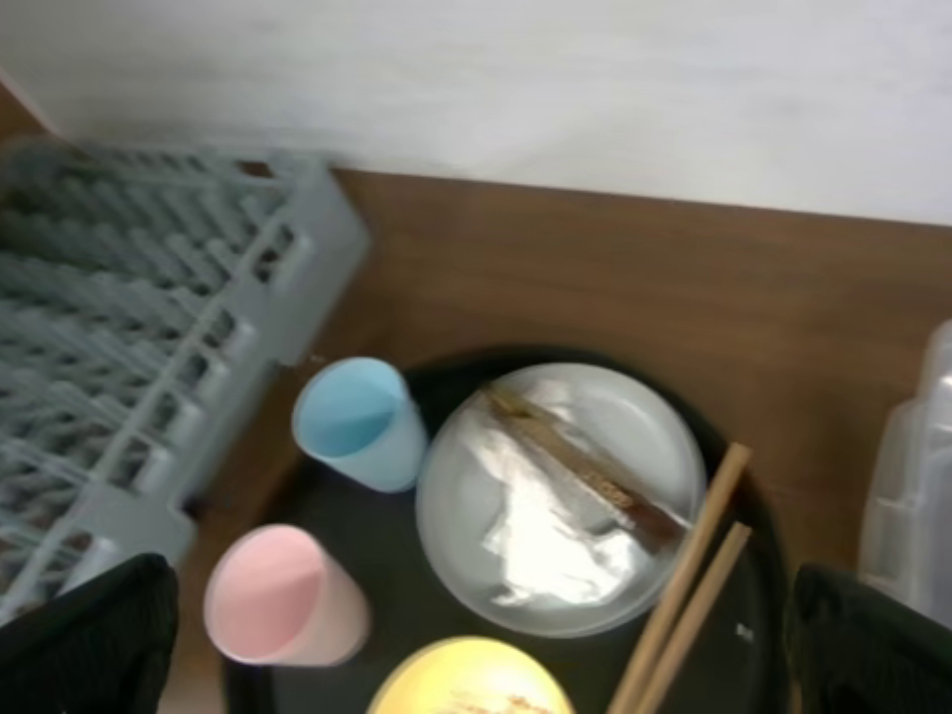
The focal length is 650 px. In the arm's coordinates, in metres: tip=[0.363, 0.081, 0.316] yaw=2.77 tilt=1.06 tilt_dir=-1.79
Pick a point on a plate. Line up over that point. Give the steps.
Plate: pixel (631, 423)
Going straight down, the gripper lands: below the image
Offset right in the image ~ 0.022 m
Offset up in the image ~ 0.193 m
Image right, in the arm's axes = (cos(yaw), sin(yaw)) = (cos(2.77), sin(2.77)) = (-0.932, 0.363)
Image up, in the arm's axes = (-sin(yaw), cos(yaw)) = (-0.363, -0.932)
Move = offset right * image right + offset up * image up = 0.022 * (-0.932, 0.363) + 0.193 * (-0.363, -0.932) = (-0.091, -0.172) m
New position = tip + move = (0.363, 0.081) + (-0.091, -0.172) = (0.272, -0.091) m
Length of the move = sqrt((-0.091)**2 + (-0.172)**2) = 0.195 m
Already lined up (within 0.02 m)? 0.195 >= 0.02, so no
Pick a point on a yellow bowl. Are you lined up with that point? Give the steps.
Yellow bowl: pixel (469, 675)
Going straight down, the gripper lands: below the image
Offset right in the image ~ -0.087 m
Offset up in the image ~ 0.037 m
Image right, in the arm's axes = (cos(yaw), sin(yaw)) = (cos(2.77), sin(2.77)) = (-0.932, 0.363)
Image up, in the arm's axes = (-sin(yaw), cos(yaw)) = (-0.363, -0.932)
Move = offset right * image right + offset up * image up = -0.087 * (-0.932, 0.363) + 0.037 * (-0.363, -0.932) = (0.068, -0.066) m
New position = tip + move = (0.363, 0.081) + (0.068, -0.066) = (0.431, 0.015) m
Length of the move = sqrt(0.068**2 + (-0.066)**2) = 0.095 m
Lined up (within 0.02 m)? 0.095 >= 0.02, so no
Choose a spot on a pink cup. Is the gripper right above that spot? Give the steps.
Pink cup: pixel (288, 611)
Going straight down, the gripper lands: below the image
Offset right in the image ~ -0.203 m
Offset up in the image ~ 0.074 m
Image right, in the arm's axes = (cos(yaw), sin(yaw)) = (cos(2.77), sin(2.77)) = (-0.932, 0.363)
Image up, in the arm's axes = (-sin(yaw), cos(yaw)) = (-0.363, -0.932)
Move = offset right * image right + offset up * image up = -0.203 * (-0.932, 0.363) + 0.074 * (-0.363, -0.932) = (0.162, -0.143) m
New position = tip + move = (0.363, 0.081) + (0.162, -0.143) = (0.525, -0.062) m
Length of the move = sqrt(0.162**2 + (-0.143)**2) = 0.216 m
Lined up (within 0.02 m)? 0.216 >= 0.02, so no
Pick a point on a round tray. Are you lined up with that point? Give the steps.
Round tray: pixel (361, 522)
Going straight down, the gripper lands: below the image
Offset right in the image ~ -0.179 m
Offset up in the image ~ 0.146 m
Image right, in the arm's axes = (cos(yaw), sin(yaw)) = (cos(2.77), sin(2.77)) = (-0.932, 0.363)
Image up, in the arm's axes = (-sin(yaw), cos(yaw)) = (-0.363, -0.932)
Move = offset right * image right + offset up * image up = -0.179 * (-0.932, 0.363) + 0.146 * (-0.363, -0.932) = (0.114, -0.201) m
New position = tip + move = (0.363, 0.081) + (0.114, -0.201) = (0.477, -0.120) m
Length of the move = sqrt(0.114**2 + (-0.201)**2) = 0.231 m
Lined up (within 0.02 m)? 0.231 >= 0.02, so no
